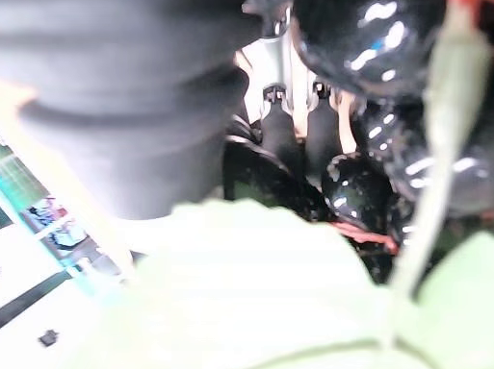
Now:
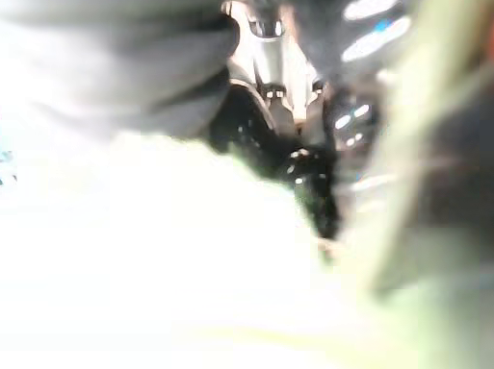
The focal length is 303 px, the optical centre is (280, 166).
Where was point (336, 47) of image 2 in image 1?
[331, 128]
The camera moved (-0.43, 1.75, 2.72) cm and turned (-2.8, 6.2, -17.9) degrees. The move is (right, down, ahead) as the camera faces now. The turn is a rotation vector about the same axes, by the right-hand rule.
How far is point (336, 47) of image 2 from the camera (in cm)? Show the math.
Same point in image 1: (331, 128)
Lens distortion: small
With the camera's turn undone = (331, 128) rotated by (2.8, -6.2, 17.9) degrees = (310, 126)
Shift in y = 126 - 47 = 79 px
Pixels from centre = 126 - 166 = -40 px
Depth = (focal length · move down - pixels from centre · move ahead) / shift = (303 · 1.75 - (-40) · 2.72) / 79 = (530.25 - (-108.8)) / 79 = 639.05 / 79 = 8.1 cm
